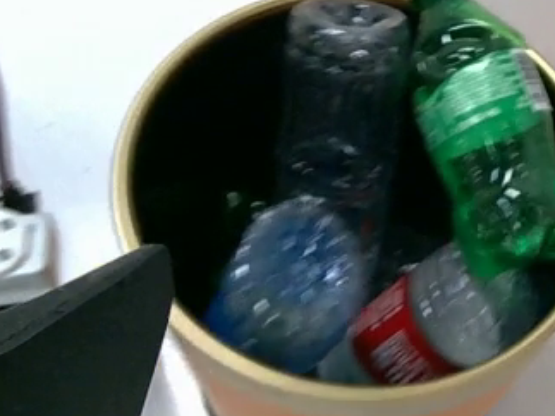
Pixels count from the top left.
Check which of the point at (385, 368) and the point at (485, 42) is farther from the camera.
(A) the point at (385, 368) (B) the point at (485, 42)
(A)
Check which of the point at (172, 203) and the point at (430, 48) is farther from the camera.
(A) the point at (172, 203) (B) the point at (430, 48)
(A)
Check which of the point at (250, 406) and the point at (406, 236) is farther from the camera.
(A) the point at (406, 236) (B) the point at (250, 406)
(A)
